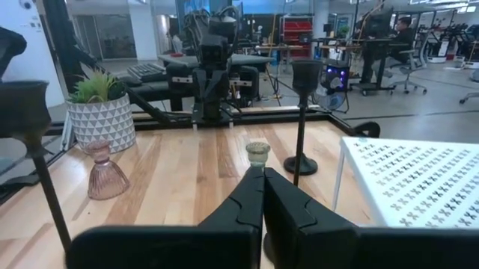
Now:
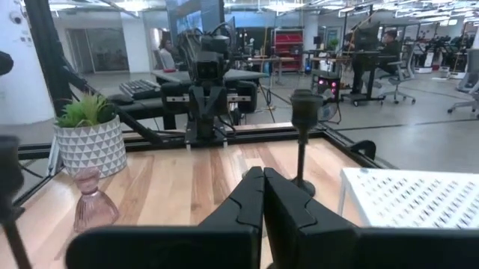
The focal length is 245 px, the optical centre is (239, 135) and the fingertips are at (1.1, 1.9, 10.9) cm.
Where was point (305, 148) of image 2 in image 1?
[304, 118]
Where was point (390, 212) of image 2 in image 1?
[389, 180]
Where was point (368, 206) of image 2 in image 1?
[367, 172]
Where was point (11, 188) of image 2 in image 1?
[41, 126]
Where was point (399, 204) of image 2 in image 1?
[396, 170]
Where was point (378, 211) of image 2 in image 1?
[377, 179]
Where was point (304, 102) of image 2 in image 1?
[304, 65]
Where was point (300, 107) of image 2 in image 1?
[300, 70]
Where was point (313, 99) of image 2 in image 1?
[314, 62]
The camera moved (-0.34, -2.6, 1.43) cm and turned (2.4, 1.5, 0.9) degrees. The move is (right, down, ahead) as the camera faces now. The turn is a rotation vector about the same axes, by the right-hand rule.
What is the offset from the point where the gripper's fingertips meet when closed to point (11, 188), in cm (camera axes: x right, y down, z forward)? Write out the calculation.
Same point in image 1: (41, 126)
Lens distortion: small
Without the rotation = (41, 126) rotated by (-2.4, -1.5, -0.9) degrees = (30, 139)
Disparity in y = 139 - 188 = -49 px
Pixels from centre = 139 - 135 = 4 px
Depth = (focal length × move down - pixels from centre × move ahead) / disparity = (245 × (-2.6) - 4 × 1.43) / (-49) = (-637 - 5.72) / (-49) = -642.72 / (-49) = 13.1 cm
Right of the camera = (x - centre x) × depth / focal length = (11 - 239) × 13.1 / 245 = -12.2 cm
Down from the camera = (y - centre y) × depth / focal length = (188 - 135) × 13.1 / 245 = 2.8 cm
From the fingertips = (right, down, depth) - fingertips = (-12.2, 2.8, 13.1) - (1.1, 1.9, 10.9) = (-13.3, 0.9, 2.2) cm
If I closed now, would that point be between the fingertips? no
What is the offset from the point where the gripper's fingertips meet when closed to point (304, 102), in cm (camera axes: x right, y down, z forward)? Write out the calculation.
Same point in image 1: (304, 65)
Lens distortion: small
Without the rotation = (304, 65) rotated by (-2.4, -1.5, -0.9) degrees = (296, 75)
Disparity in y = 75 - 102 = -27 px
Pixels from centre = 75 - 135 = -60 px
Depth = (focal length × move down - pixels from centre × move ahead) / disparity = (245 × (-2.6) - (-60) × 1.43) / (-27) = (-637 - (-85.8)) / (-27) = -551.2 / (-27) = 20.4 cm
Right of the camera = (x - centre x) × depth / focal length = (304 - 239) × 20.4 / 245 = 5.4 cm
Down from the camera = (y - centre y) × depth / focal length = (102 - 135) × 20.4 / 245 = -2.7 cm
From the fingertips = (right, down, depth) - fingertips = (5.4, -2.7, 20.4) - (1.1, 1.9, 10.9) = (4.3, -4.6, 9.5) cm
If I closed now, would that point be between the fingertips? no
